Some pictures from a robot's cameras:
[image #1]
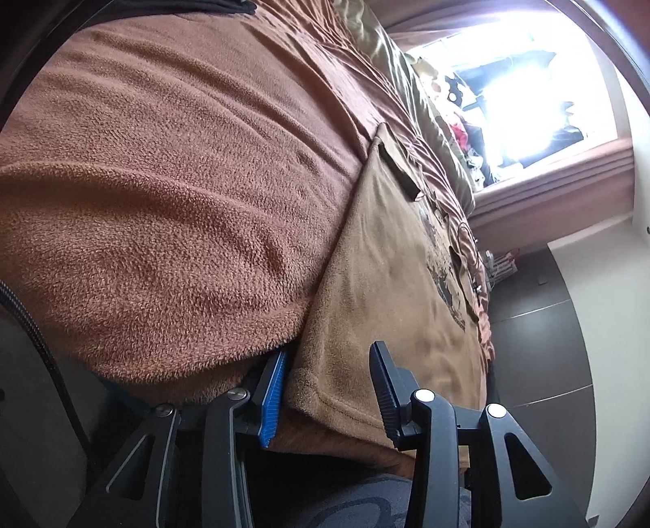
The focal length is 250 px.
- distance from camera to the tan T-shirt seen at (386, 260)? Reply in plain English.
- Seen from the camera, the tan T-shirt seen at (386, 260) lies at a depth of 22.1 cm.
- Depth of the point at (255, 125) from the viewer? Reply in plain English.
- Measured from the camera, the point at (255, 125) is 13.8 cm away.
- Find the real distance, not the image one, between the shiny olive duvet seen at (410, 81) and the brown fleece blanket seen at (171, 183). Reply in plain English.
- Taking depth into account, the shiny olive duvet seen at (410, 81) and the brown fleece blanket seen at (171, 183) are 125.0 cm apart.
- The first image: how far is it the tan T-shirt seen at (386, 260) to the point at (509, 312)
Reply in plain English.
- Straight-line distance, the tan T-shirt seen at (386, 260) to the point at (509, 312): 195.4 cm.
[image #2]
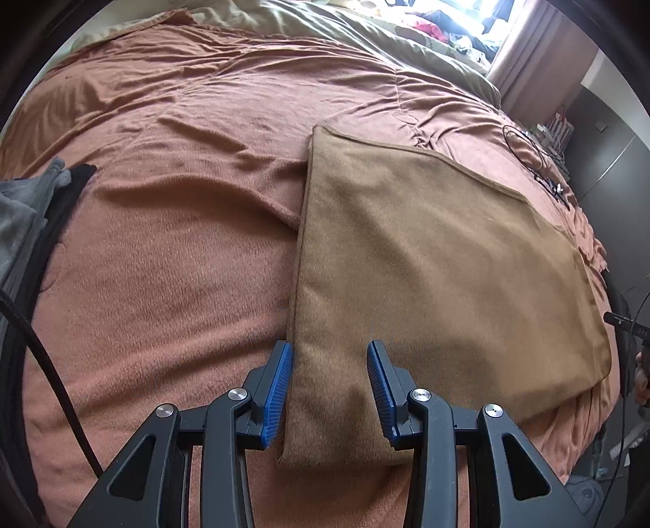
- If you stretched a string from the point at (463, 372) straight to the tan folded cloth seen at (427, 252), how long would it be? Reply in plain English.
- The distance from the point at (463, 372) to the tan folded cloth seen at (427, 252) is 10.1 cm.
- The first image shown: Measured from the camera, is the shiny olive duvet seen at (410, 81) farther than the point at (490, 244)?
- nope
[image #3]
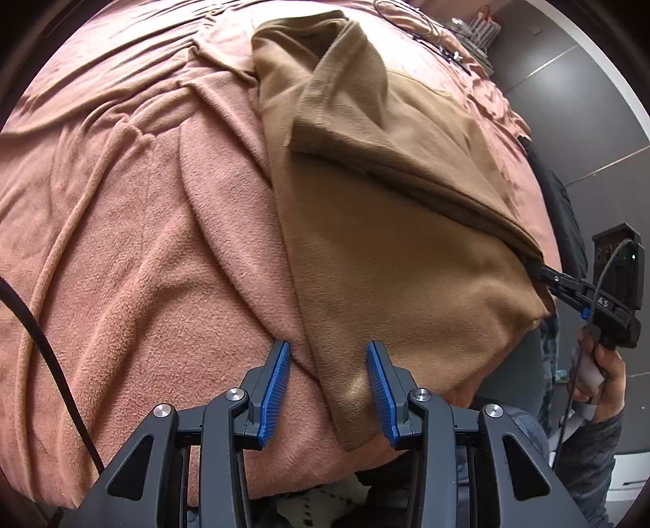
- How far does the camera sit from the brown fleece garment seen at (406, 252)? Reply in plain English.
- The camera is separated from the brown fleece garment seen at (406, 252) by 13.0 cm.
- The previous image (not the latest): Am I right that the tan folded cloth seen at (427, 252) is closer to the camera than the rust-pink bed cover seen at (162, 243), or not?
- nope
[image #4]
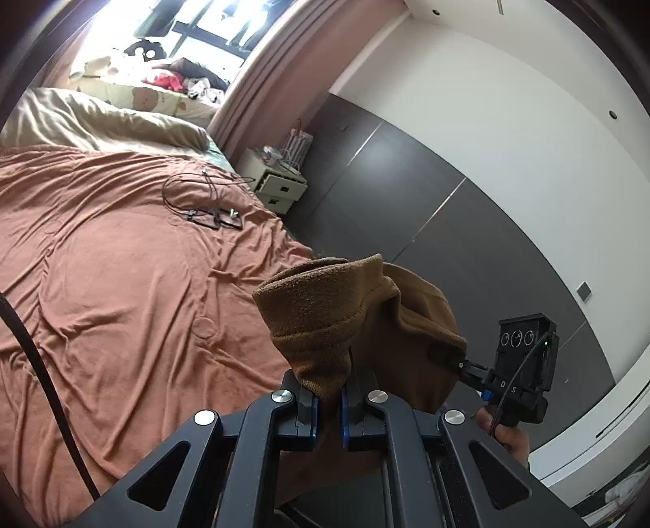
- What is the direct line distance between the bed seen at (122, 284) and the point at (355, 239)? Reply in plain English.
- The distance of the bed seen at (122, 284) from the point at (355, 239) is about 144.0 cm.
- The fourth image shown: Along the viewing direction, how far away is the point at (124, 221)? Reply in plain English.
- The z-distance from the camera to the point at (124, 221) is 48.6 cm.
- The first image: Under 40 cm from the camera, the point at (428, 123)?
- nope
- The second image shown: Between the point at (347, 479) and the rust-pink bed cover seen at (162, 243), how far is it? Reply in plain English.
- A string stretched from the rust-pink bed cover seen at (162, 243) to the point at (347, 479) would measure 20.0 cm.
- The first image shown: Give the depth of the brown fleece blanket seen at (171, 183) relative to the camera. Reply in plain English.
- The distance between the lens and the brown fleece blanket seen at (171, 183) is 7.7 cm.
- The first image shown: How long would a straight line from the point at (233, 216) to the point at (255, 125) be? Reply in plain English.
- The point at (233, 216) and the point at (255, 125) sit about 8.3 cm from each other.
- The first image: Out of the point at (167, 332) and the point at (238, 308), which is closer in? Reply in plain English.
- Between the point at (167, 332) and the point at (238, 308), the one closer to the camera is the point at (167, 332).
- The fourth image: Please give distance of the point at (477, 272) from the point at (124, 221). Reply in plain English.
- The vector from the point at (477, 272) to the point at (124, 221) has a length of 157.2 cm.
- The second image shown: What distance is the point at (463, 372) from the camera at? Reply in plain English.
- The range from the camera to the point at (463, 372) is 15.1 cm.
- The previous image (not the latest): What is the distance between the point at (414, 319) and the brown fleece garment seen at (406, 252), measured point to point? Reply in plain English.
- A string stretched from the point at (414, 319) to the brown fleece garment seen at (406, 252) would measure 3.6 cm.
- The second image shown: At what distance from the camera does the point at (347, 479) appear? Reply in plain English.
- The photo places the point at (347, 479) at a depth of 11.1 cm.
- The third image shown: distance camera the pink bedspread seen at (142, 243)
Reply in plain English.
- By my estimate, the pink bedspread seen at (142, 243) is 10.3 cm from the camera.
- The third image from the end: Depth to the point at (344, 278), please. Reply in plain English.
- From the lens, the point at (344, 278) is about 16.3 cm away.
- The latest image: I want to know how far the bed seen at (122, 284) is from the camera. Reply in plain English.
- From where the picture was taken, the bed seen at (122, 284) is about 38.0 cm away.
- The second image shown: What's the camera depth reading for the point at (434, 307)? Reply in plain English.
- The z-distance from the camera to the point at (434, 307) is 17.0 cm.
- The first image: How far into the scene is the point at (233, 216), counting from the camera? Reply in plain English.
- Measured from the camera, the point at (233, 216) is 10.4 cm away.
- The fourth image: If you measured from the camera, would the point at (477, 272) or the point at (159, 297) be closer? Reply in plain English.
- Looking at the point at (477, 272) and the point at (159, 297), the camera sits closer to the point at (159, 297).
